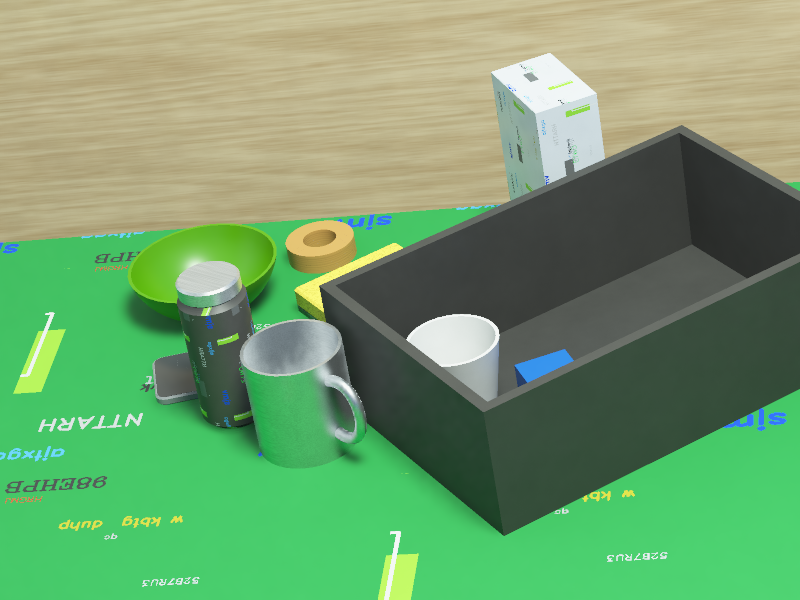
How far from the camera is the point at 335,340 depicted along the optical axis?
2.323m

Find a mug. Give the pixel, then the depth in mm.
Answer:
(301,394), 2278 mm

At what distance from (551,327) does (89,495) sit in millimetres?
434

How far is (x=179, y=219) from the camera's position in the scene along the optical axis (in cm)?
309.9

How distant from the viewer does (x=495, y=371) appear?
2304 mm

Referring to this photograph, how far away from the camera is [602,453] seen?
221.5 centimetres

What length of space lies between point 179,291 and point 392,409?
0.677 feet

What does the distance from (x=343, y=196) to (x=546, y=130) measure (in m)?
0.642

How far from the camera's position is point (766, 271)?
224.2 centimetres

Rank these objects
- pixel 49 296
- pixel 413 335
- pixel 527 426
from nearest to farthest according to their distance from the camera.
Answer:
pixel 527 426, pixel 413 335, pixel 49 296

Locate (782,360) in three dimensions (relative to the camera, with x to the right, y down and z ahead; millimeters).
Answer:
(316, 50, 2281)

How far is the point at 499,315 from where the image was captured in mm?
2435

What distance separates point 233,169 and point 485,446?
97.1 cm

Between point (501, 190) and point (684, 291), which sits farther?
point (501, 190)

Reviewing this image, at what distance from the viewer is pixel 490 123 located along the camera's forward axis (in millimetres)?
2989

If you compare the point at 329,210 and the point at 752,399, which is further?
the point at 329,210

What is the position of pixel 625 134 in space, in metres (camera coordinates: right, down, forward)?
(0.243, -0.179, 2.977)

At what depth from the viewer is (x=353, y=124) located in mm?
3008
